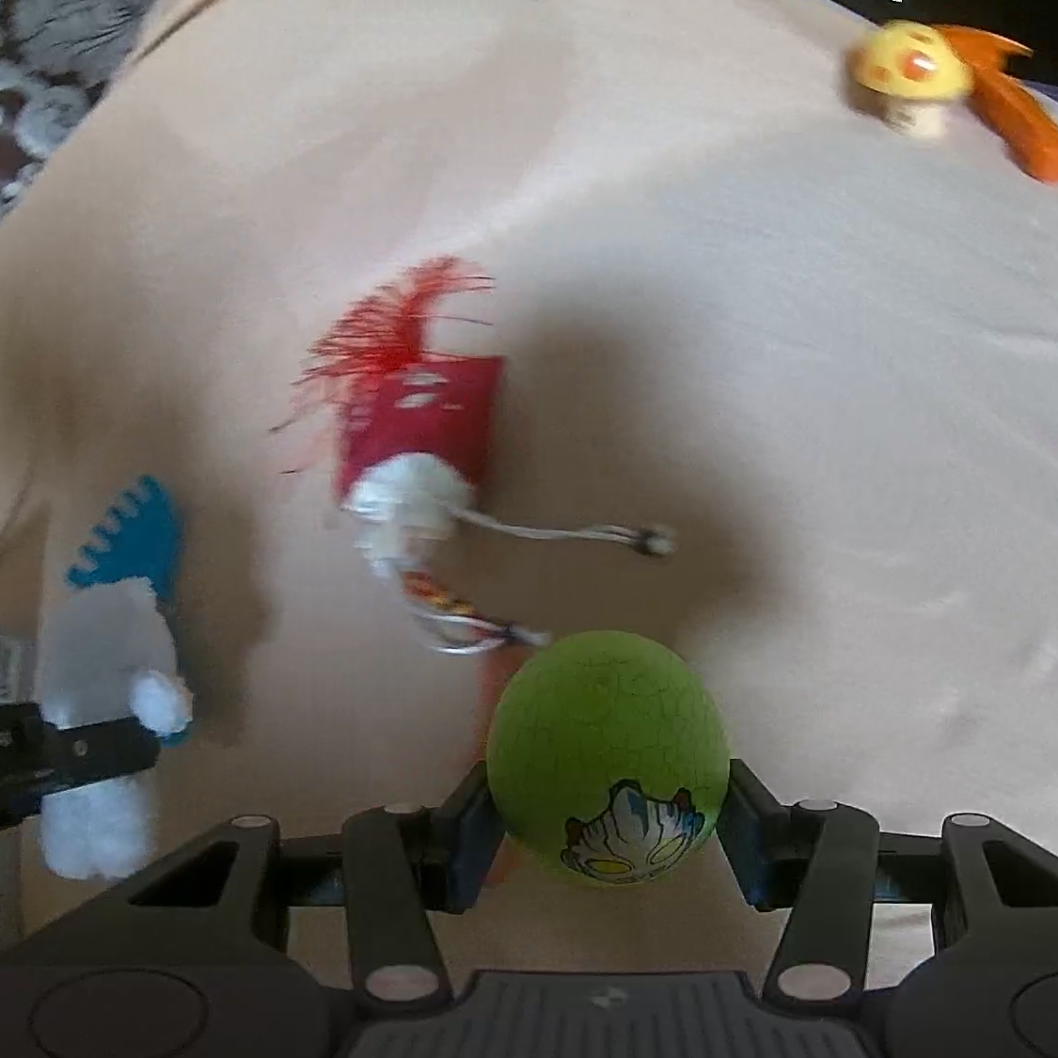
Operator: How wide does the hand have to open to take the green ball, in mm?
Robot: 41 mm
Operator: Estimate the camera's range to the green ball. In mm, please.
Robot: 104 mm
